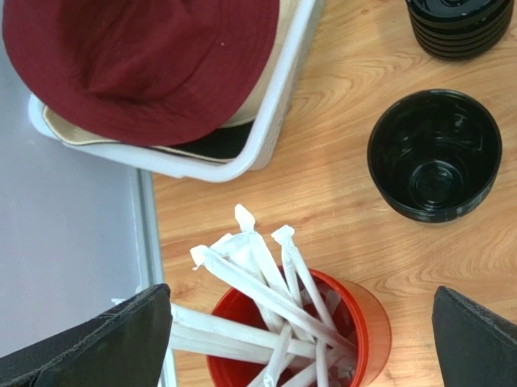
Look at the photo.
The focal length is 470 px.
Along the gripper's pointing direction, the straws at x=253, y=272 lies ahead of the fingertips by 0.087 m.
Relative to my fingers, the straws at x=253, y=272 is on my left.
